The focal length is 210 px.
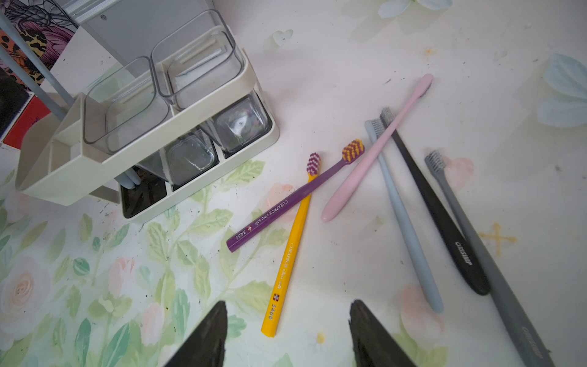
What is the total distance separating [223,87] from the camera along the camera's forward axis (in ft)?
0.576

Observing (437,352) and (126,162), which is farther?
(126,162)

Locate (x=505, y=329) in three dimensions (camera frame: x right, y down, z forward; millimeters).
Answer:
(170, 100, 160)

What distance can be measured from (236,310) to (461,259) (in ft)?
0.703

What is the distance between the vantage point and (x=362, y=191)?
0.220 meters

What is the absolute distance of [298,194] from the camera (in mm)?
224

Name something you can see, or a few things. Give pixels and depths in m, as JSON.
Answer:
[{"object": "black brush", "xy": [435, 206], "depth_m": 0.193}, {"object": "yellow brush", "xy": [287, 253], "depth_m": 0.211}, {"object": "purple brush", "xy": [285, 203], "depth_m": 0.224}, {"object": "holder", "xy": [79, 173], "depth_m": 0.180}, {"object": "pink brush", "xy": [365, 162], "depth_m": 0.219}, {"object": "pale-blue brush", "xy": [405, 222], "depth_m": 0.196}]

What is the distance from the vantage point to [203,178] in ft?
0.857

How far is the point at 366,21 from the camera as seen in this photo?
0.968 feet

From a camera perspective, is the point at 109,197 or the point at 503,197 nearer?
the point at 503,197

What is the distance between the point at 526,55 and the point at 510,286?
9.13 inches

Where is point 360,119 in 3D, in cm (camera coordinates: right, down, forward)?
(8.8, -8.2, 24.9)

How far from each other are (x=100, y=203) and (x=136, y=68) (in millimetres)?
215

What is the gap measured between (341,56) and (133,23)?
0.287 meters

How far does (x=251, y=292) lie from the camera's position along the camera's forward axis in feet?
0.705

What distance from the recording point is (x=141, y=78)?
0.208 m

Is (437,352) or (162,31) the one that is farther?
(162,31)

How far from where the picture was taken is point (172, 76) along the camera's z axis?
199 millimetres
